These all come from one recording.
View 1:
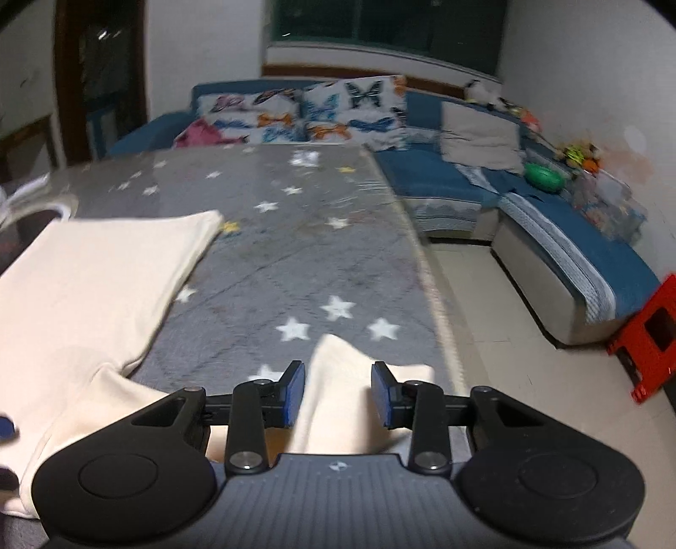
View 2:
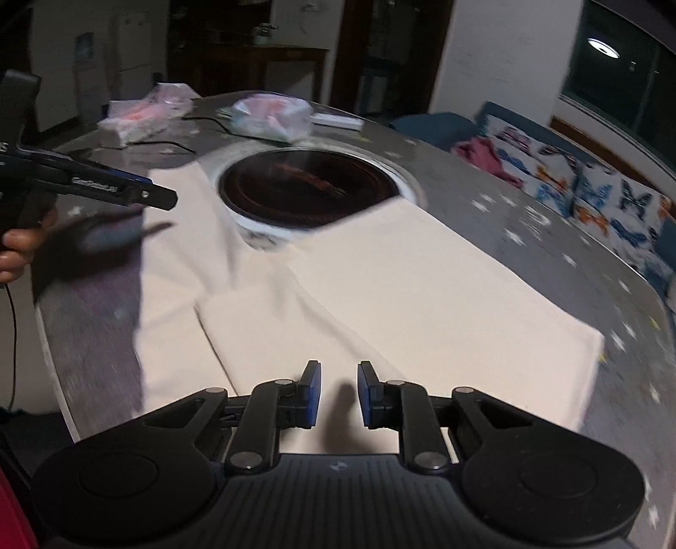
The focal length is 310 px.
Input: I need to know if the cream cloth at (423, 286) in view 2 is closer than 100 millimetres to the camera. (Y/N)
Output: N.
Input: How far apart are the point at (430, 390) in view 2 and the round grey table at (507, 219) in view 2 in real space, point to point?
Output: About 322 millimetres.
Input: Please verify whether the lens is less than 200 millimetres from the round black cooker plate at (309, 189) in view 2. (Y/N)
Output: N.
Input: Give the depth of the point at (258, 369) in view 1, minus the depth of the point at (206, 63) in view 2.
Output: -1808 millimetres.
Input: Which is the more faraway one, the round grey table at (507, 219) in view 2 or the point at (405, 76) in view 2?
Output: The point at (405, 76) in view 2.
